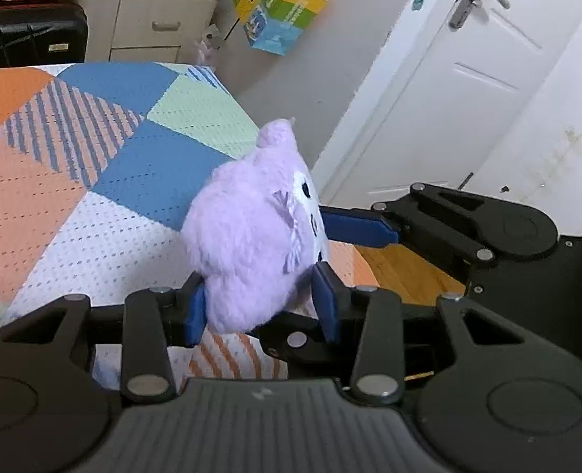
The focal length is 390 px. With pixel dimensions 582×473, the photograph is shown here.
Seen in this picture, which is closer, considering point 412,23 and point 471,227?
point 471,227

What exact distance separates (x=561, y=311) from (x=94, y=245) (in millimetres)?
279

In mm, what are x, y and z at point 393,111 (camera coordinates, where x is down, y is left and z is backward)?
(-307, -264, -929)

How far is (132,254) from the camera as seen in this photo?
0.872 ft

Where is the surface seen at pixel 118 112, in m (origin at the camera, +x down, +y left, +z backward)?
(-0.122, 0.173, -0.351)

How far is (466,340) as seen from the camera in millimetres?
77

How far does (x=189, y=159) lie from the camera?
1.162 feet

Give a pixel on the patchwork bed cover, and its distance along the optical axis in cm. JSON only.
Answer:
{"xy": [45, 182], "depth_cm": 26.6}

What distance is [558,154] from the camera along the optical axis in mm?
1259

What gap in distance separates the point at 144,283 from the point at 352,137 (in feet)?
2.54

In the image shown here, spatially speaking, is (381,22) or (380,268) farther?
(380,268)

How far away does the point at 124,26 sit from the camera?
96.2 cm

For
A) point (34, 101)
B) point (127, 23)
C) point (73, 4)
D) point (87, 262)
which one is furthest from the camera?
point (127, 23)

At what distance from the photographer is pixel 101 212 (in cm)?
27.6

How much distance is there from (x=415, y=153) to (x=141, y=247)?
1055 millimetres

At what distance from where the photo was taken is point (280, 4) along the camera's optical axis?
758mm

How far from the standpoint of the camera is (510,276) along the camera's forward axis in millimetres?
144

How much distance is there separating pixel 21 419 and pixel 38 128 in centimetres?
33.3
